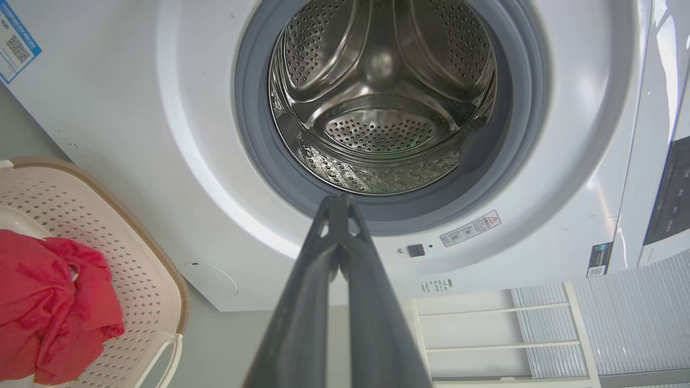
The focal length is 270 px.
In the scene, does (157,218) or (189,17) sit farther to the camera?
(157,218)

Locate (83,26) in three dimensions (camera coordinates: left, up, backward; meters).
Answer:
(0.281, 0.175, -0.273)

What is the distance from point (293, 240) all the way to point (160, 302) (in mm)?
216

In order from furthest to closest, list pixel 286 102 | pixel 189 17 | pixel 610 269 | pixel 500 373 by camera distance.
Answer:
1. pixel 500 373
2. pixel 286 102
3. pixel 610 269
4. pixel 189 17

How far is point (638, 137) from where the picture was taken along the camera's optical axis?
0.25 m

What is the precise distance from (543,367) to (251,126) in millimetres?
2387

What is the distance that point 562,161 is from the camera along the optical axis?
0.29 m

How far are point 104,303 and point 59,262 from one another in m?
0.09

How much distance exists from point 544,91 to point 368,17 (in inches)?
16.90

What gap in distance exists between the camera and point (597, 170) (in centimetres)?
27.7

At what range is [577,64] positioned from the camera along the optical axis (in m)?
0.24

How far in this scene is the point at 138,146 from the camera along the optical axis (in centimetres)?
35.3

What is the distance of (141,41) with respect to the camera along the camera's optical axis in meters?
0.27

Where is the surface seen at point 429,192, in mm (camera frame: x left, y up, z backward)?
(-130, -8, -399)

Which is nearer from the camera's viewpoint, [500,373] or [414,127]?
[414,127]

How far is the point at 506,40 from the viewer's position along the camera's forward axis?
0.24 metres

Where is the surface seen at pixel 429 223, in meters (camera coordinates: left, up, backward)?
(-0.121, -0.051, -0.371)

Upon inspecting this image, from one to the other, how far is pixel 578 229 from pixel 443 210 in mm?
162

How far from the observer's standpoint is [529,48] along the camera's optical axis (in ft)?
0.80

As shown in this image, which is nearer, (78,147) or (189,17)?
(189,17)

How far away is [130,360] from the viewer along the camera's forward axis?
0.35 metres

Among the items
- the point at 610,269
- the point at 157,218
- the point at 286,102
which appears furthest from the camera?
the point at 286,102

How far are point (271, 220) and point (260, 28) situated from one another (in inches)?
10.32
